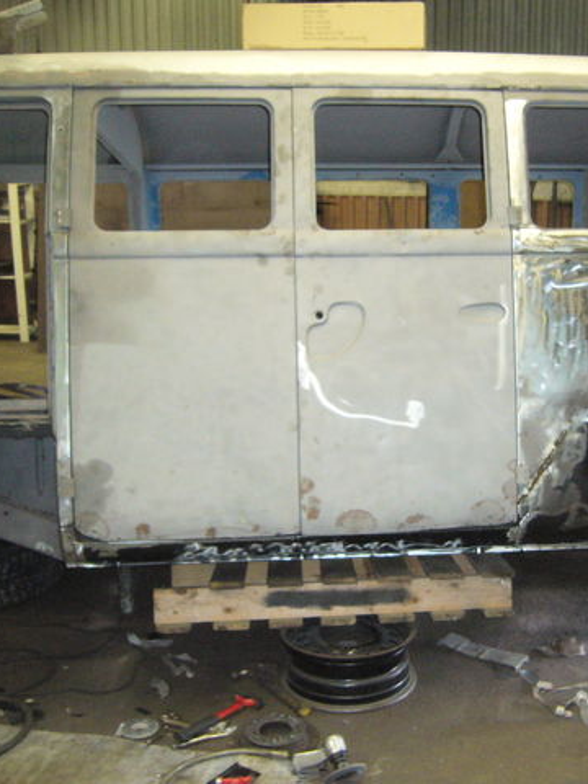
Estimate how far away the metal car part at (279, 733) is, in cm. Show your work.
Opposite edges: (242, 730), (309, 735)
True size: about 17.8 cm
Size in the image = sqrt((309 - 242)^2 + (735 - 730)^2) = 67 px
Focal length: about 1060 px
Depth = focal length * true size / size in the image = 1060 * 17.8 / 67 = 281.6 cm
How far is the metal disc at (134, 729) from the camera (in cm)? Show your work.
Opposite edges: (116, 729), (160, 729)
True size: about 12.0 cm
Size in the image = 160 - 116 = 44 px
Depth = focal length * true size / size in the image = 1060 * 12.0 / 44 = 289.1 cm
